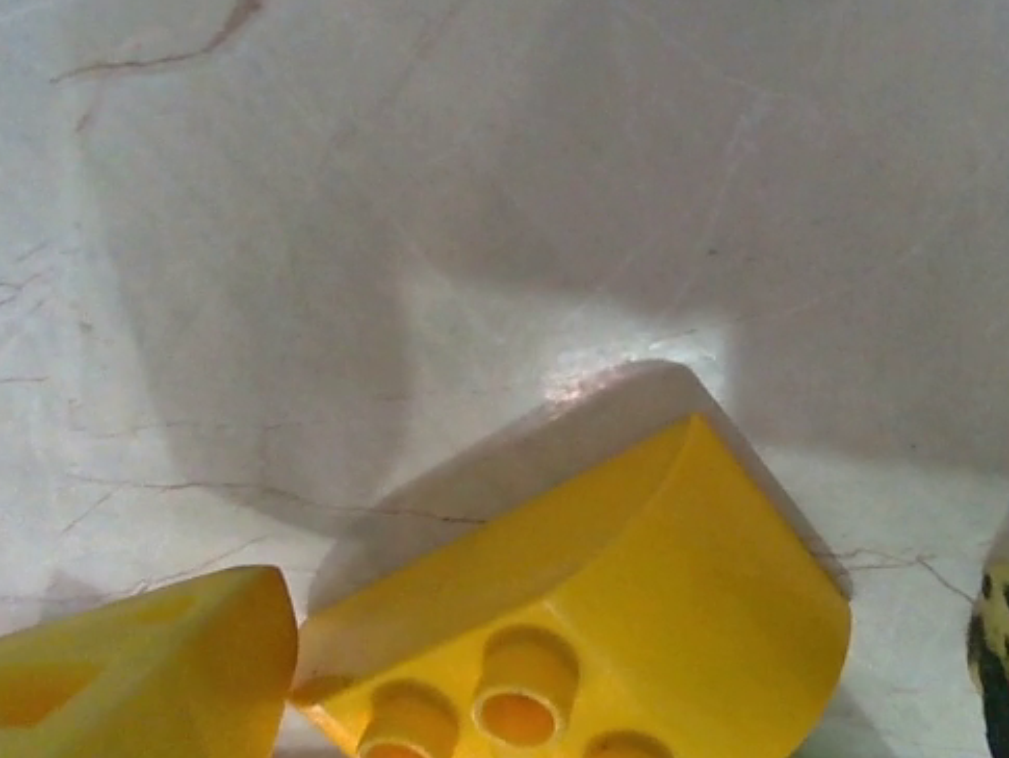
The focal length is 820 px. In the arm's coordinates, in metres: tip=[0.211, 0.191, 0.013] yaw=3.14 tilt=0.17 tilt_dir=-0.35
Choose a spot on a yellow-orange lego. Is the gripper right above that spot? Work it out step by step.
Yellow-orange lego: at (635, 638)
Going straight down, the gripper lands at: (627, 607)
Offset right in the picture: about 0.003 m
Offset up in the picture: about 0.007 m, ignoring height (the point only appears below the landing spot because of the viewpoint)
Picture right, in the arm's axes = (cos(yaw), sin(yaw)) = (cos(3.14), sin(3.14)) = (-1.000, 0.002)
Picture up, in the arm's axes = (-sin(yaw), cos(yaw)) = (-0.002, -1.000)
Move = offset right * picture right + offset up * picture up = 0.003 * (-1.000, 0.002) + 0.007 * (-0.002, -1.000) = (-0.003, -0.007) m
Target = tip + move = (0.211, 0.191) + (-0.003, -0.007) = (0.208, 0.184) m
Length of the move = sqrt((-0.003)^2 + (-0.007)^2) = 0.008 m
Lined up (within 0.02 m)? 0.008 < 0.02, so yes
